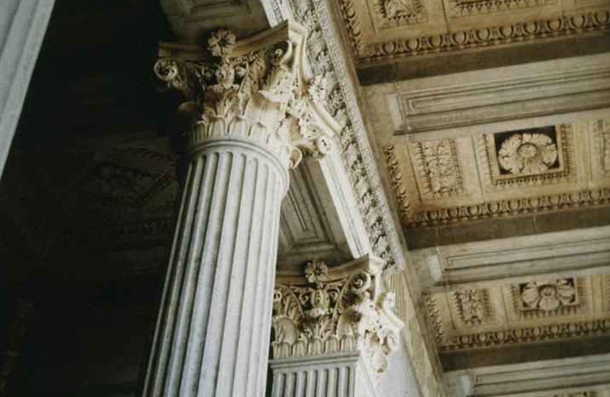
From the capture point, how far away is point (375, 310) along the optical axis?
8540mm

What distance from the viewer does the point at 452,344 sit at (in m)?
13.3

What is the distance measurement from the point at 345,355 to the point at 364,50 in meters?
2.76

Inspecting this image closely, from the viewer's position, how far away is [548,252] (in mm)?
11340

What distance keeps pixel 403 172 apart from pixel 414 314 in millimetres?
2210

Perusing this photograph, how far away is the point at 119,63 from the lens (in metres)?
7.79

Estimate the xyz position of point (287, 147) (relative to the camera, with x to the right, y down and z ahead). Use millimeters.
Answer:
(-111, -326, 6597)

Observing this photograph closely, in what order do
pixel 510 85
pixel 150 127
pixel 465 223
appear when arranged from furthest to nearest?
1. pixel 465 223
2. pixel 510 85
3. pixel 150 127

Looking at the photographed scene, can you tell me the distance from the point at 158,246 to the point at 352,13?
10.7ft

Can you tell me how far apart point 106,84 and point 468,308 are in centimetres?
653

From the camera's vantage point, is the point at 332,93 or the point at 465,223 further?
the point at 465,223

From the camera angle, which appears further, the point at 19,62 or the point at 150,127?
the point at 150,127

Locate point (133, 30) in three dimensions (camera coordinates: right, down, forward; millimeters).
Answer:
(-1259, -1237, 7590)

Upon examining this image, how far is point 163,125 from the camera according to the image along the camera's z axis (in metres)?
7.02

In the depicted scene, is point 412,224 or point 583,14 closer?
point 583,14

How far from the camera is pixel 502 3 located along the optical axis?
8776 mm

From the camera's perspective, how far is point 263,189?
237 inches

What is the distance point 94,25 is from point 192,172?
213 centimetres

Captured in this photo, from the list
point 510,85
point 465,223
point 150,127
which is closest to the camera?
point 150,127

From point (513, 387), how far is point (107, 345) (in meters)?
5.84

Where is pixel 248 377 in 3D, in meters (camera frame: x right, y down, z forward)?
(-0.28, 0.90, 5.21)

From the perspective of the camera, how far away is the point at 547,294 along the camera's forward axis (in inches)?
500

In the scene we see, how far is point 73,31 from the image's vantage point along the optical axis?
303 inches
